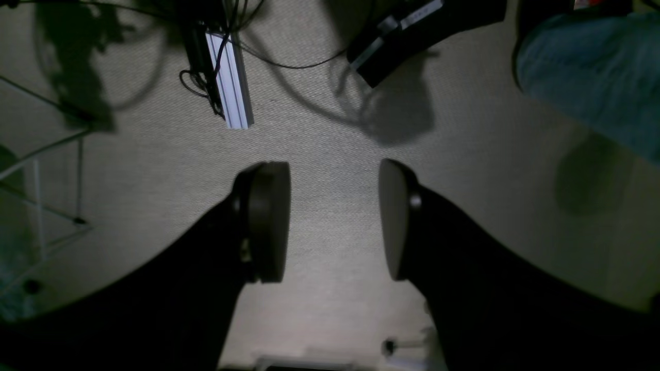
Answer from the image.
Prompt: Need to know if pixel 30,204 is further from the camera than the aluminium rail @ 229,77. True or false?
Response: True

Prompt: depth check: pixel 309,132 vs pixel 318,205, which is farther
Response: pixel 318,205

Prompt: Looking at this photo, what's the depth of pixel 294,187? (Unit: m) Just the number.
Response: 1.092

